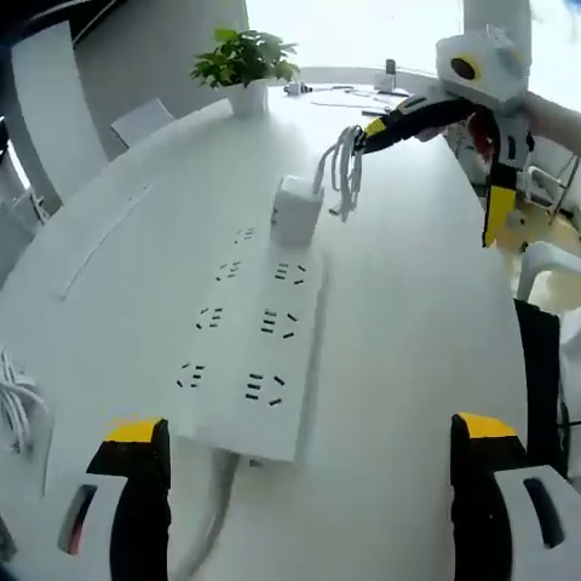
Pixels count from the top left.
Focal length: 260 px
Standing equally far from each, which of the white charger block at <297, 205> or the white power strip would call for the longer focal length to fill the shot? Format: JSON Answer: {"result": "the white charger block"}
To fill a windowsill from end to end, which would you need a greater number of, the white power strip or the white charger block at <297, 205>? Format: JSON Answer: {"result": "the white charger block"}
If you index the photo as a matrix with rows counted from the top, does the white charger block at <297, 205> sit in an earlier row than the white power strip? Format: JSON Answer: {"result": "yes"}
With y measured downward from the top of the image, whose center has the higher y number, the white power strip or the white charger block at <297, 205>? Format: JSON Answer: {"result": "the white power strip"}
